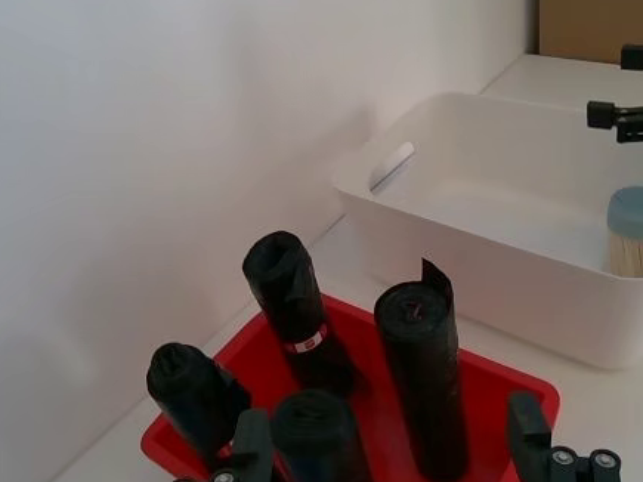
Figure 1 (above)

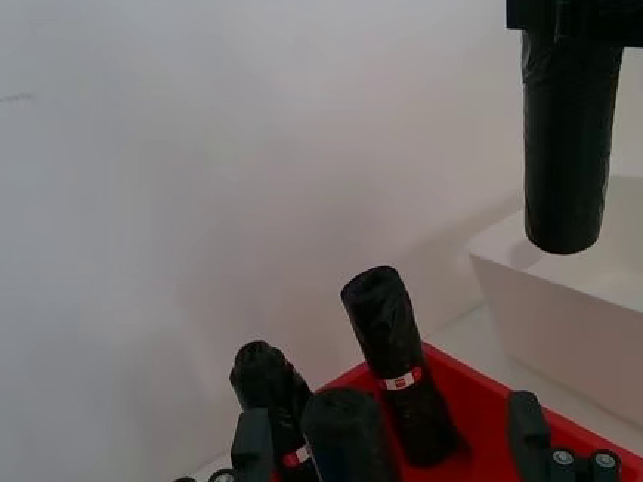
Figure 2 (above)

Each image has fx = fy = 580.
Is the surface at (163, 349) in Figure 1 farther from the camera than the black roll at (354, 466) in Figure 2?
yes
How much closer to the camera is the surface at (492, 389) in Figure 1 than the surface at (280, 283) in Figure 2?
0.148m
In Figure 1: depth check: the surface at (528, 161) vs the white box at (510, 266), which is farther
the surface at (528, 161)
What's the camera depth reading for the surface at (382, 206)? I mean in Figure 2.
approx. 0.578m
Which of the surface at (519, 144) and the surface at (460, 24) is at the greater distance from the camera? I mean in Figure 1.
the surface at (460, 24)
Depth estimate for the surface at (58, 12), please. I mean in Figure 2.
approx. 0.431m
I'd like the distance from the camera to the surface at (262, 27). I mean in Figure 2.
approx. 0.494m
